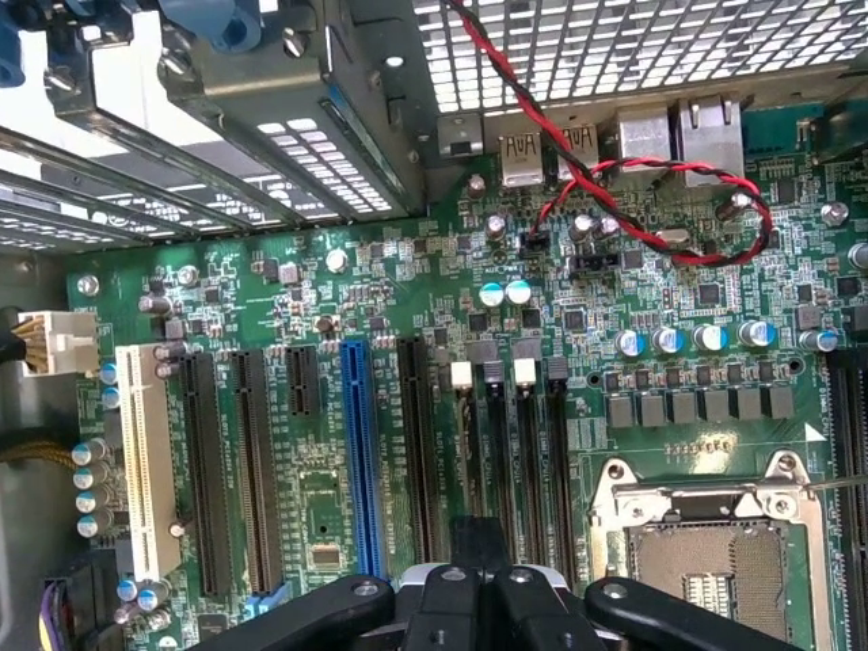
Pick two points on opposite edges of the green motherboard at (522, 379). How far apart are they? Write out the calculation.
True span ~ 23.6 cm
Opposite edges: (168, 379), (829, 379)
Span in pixels = 829 - 168 = 661 px
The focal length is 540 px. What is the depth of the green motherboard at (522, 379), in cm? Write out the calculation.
Depth = focal length * true span / span in pixels = 540 * 23.6 / 661 = 19.3 cm
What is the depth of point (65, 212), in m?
0.153
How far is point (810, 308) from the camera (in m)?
0.177
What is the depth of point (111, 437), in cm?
20.4
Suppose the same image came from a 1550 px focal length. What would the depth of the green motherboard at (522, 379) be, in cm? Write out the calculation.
Depth = focal length * true span / span in pixels = 1550 * 23.6 / 661 = 55.3 cm
